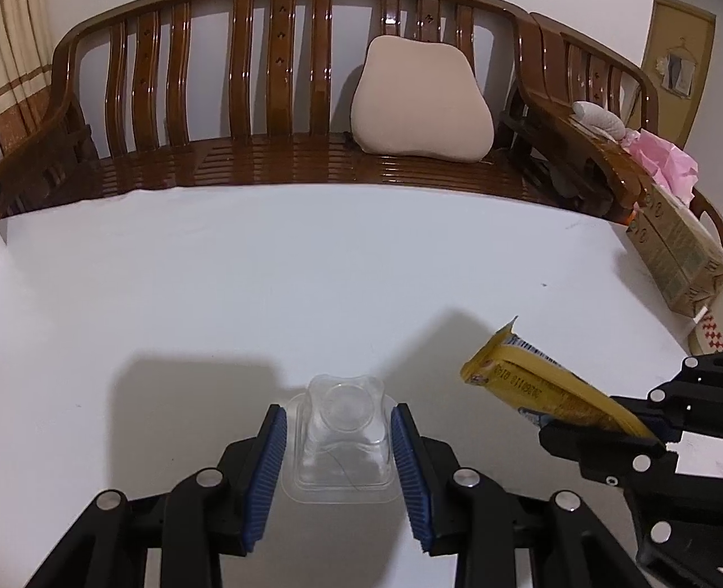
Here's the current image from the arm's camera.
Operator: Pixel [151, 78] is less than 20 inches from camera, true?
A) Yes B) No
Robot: B
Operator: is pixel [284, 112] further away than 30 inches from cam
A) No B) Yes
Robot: B
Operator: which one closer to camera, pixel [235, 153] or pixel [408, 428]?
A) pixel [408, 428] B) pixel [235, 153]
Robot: A
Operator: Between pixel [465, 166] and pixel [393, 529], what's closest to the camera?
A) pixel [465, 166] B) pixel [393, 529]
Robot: B
